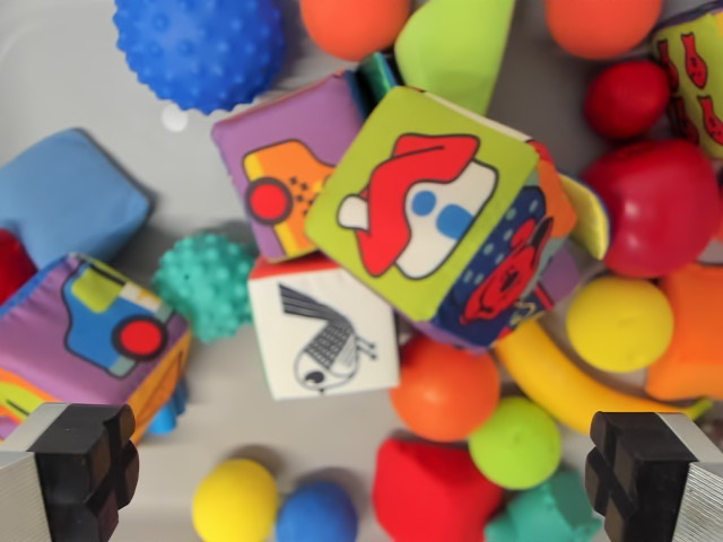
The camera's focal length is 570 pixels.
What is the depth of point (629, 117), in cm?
32.8
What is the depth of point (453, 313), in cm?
22.1
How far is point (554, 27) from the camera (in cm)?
31.5
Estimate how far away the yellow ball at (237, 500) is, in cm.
39.6
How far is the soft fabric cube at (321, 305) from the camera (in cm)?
34.3
